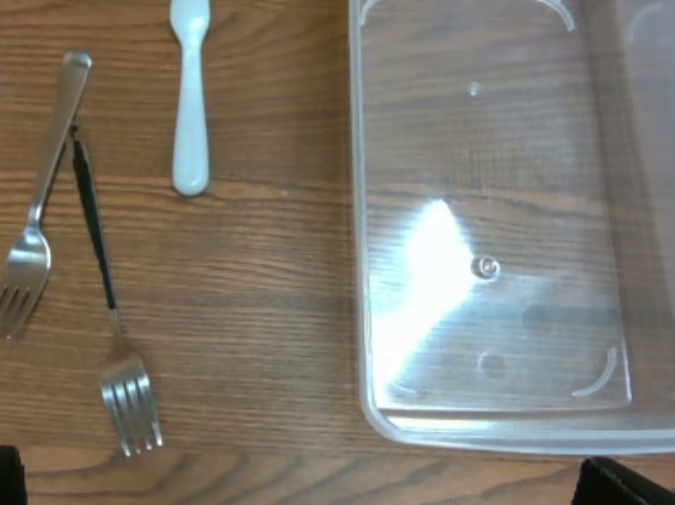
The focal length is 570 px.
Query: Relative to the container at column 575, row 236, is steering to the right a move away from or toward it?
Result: Toward.
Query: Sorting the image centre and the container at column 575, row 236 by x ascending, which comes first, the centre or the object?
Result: The centre.
